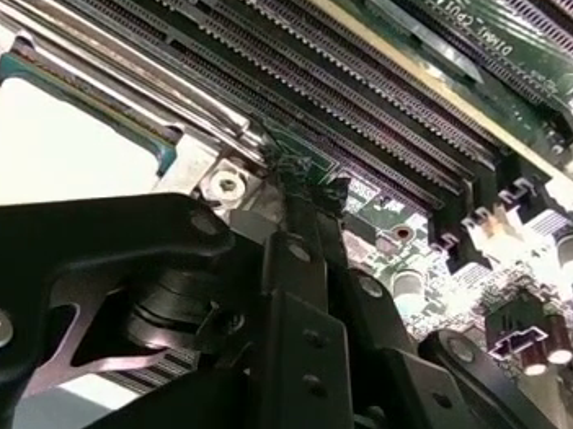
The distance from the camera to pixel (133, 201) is 4.3 inches.
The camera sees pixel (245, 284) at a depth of 4.4 inches.
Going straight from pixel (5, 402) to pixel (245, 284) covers 2.0 inches.
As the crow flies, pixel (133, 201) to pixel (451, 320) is 4.3 inches.
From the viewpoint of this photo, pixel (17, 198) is 6.2 inches away.
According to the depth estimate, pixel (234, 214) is 5.3 inches from the camera.
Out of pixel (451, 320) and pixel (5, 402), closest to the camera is pixel (5, 402).
